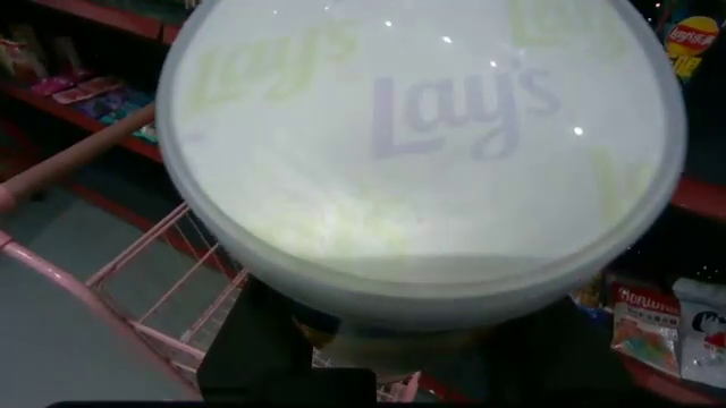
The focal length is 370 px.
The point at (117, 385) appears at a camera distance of 111.5 centimetres.
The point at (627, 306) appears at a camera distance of 79.1 centimetres.
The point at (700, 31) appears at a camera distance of 44.2 centimetres.
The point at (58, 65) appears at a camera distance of 136.7 centimetres.
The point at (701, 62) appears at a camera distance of 45.5 centimetres.
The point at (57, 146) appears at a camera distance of 171.0 centimetres.
